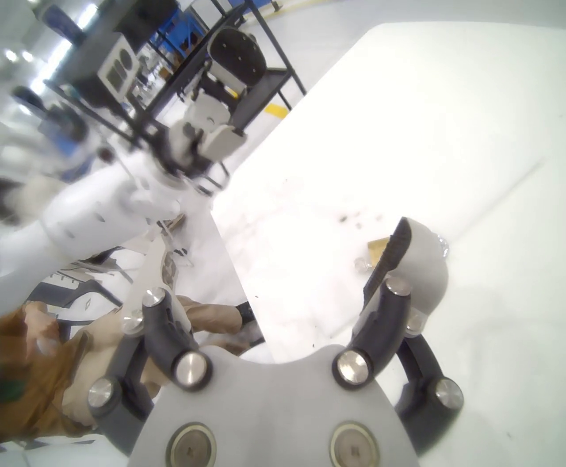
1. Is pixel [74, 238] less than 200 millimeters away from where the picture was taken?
No
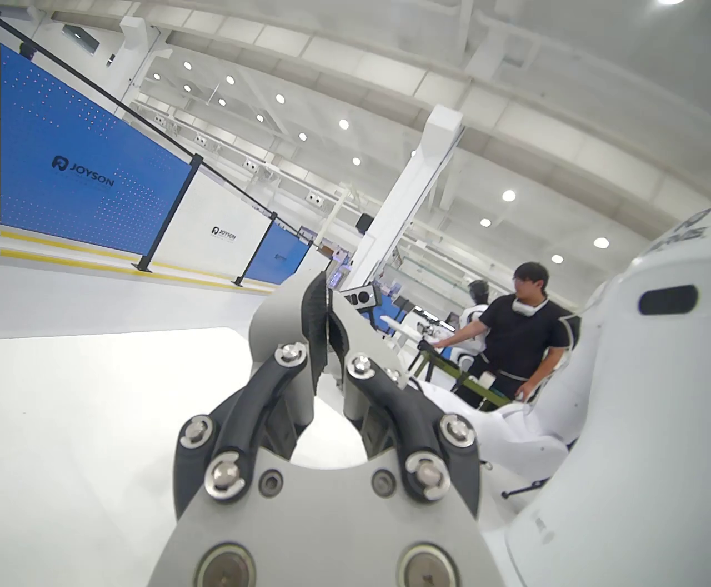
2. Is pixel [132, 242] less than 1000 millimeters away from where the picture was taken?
No
